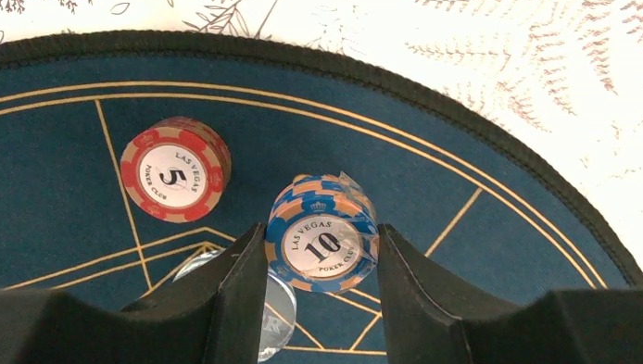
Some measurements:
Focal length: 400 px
[request] Would you say pixel (120,360) is behind pixel (611,109), depth-wise, from the camera's view?
[A] Yes [B] No
[reply] B
[request] Identify the one closer to the camera: pixel (180,102) or pixel (559,256).
[A] pixel (559,256) [B] pixel (180,102)
[reply] B
[request] Tell me the distance between the camera and pixel (223,122).
[A] 16.6 cm [B] 79.3 cm [C] 36.3 cm
[reply] A
[request] how far apart pixel (559,256) and pixel (180,102)
[A] 18.8 cm [B] 67.9 cm [C] 35.8 cm
[reply] A
[request] What's the distance to pixel (433,115) from the camera position?
[A] 16.5 cm [B] 34.7 cm [C] 7.8 cm
[reply] A
[request] Let me know the depth of pixel (556,31).
[A] 15.6 cm [B] 25.2 cm
[reply] A
